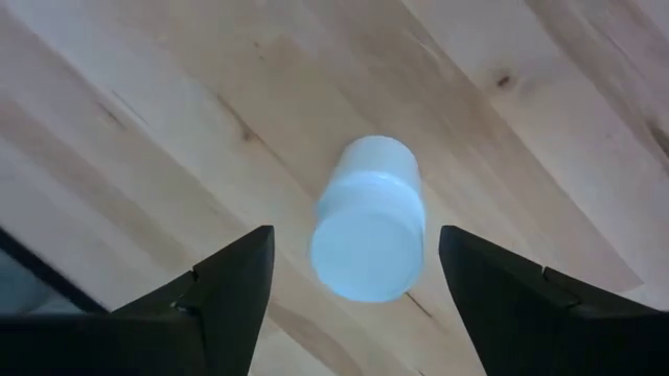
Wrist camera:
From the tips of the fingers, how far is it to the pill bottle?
1.5 centimetres
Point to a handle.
The camera can't see the handle from here.
